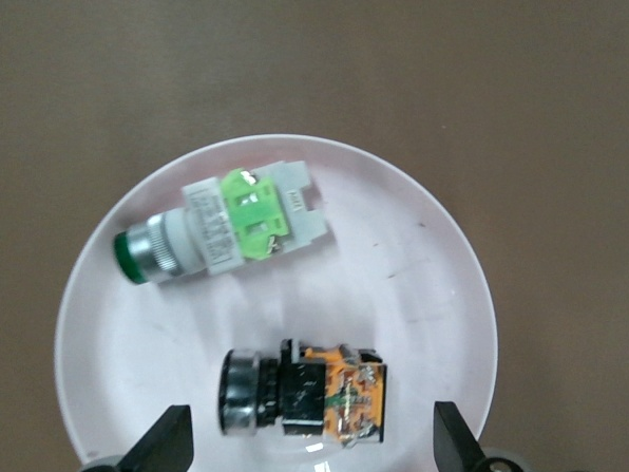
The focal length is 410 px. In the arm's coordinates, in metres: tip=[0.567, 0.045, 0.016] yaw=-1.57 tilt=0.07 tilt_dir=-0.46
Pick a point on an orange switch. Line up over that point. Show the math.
Orange switch: pixel (307, 394)
Where the gripper would land: (315, 412)
Gap right in the image ≈ -0.003 m
Gap up in the image ≈ 0.008 m
Image right, in the arm's axes = (cos(yaw), sin(yaw)) = (cos(-1.57), sin(-1.57)) = (0.001, -1.000)
Image up, in the arm's axes = (-sin(yaw), cos(yaw)) = (1.000, 0.001)
Move = gap right * image right + gap up * image up = -0.003 * (0.001, -1.000) + 0.008 * (1.000, 0.001) = (0.008, 0.003) m
New position = tip + move = (0.567, 0.045) + (0.008, 0.003) = (0.575, 0.048) m
Distance to move = sqrt(0.008^2 + 0.003^2) = 0.009 m
Lined up already (within 0.02 m)? 0.009 < 0.02, so yes
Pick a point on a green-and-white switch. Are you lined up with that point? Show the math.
Green-and-white switch: pixel (227, 226)
Where the gripper would land: (315, 412)
Gap right in the image ≈ -0.032 m
Gap up in the image ≈ 0.075 m
Image right, in the arm's axes = (cos(yaw), sin(yaw)) = (cos(-1.57), sin(-1.57)) = (0.001, -1.000)
Image up, in the arm's axes = (-sin(yaw), cos(yaw)) = (1.000, 0.001)
Move = gap right * image right + gap up * image up = -0.032 * (0.001, -1.000) + 0.075 * (1.000, 0.001) = (0.075, 0.032) m
New position = tip + move = (0.567, 0.045) + (0.075, 0.032) = (0.642, 0.077) m
Distance to move = sqrt(0.075^2 + 0.032^2) = 0.082 m
Lined up (within 0.02 m)? 0.082 >= 0.02, so no
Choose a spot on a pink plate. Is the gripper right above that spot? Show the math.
Pink plate: pixel (443, 265)
Where the gripper would land: (315, 412)
Gap right in the image ≈ 0.060 m
Gap up in the image ≈ 0.057 m
Image right, in the arm's axes = (cos(yaw), sin(yaw)) = (cos(-1.57), sin(-1.57)) = (0.001, -1.000)
Image up, in the arm's axes = (-sin(yaw), cos(yaw)) = (1.000, 0.001)
Move = gap right * image right + gap up * image up = 0.060 * (0.001, -1.000) + 0.057 * (1.000, 0.001) = (0.057, -0.060) m
New position = tip + move = (0.567, 0.045) + (0.057, -0.060) = (0.624, -0.015) m
Distance to move = sqrt(0.057^2 + (-0.060)^2) = 0.083 m
Lined up (within 0.02 m)? 0.083 >= 0.02, so no
